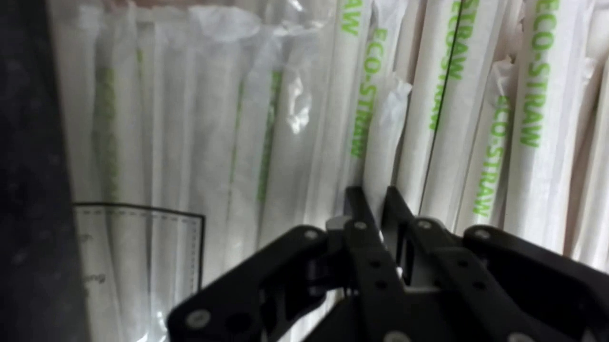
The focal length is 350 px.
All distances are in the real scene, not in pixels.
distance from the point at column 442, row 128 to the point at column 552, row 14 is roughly 5.5 centimetres
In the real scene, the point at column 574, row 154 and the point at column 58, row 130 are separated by 18.6 centimetres, point to point.
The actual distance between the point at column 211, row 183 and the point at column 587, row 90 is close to 16.1 centimetres.
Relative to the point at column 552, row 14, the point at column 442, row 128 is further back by 3.0 centimetres.
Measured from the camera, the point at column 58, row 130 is 7.0 centimetres away.
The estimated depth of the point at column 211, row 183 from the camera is 14.3 centimetres.
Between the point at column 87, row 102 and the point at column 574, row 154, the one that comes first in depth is the point at column 87, row 102.
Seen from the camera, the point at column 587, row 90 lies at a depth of 14.6 centimetres.
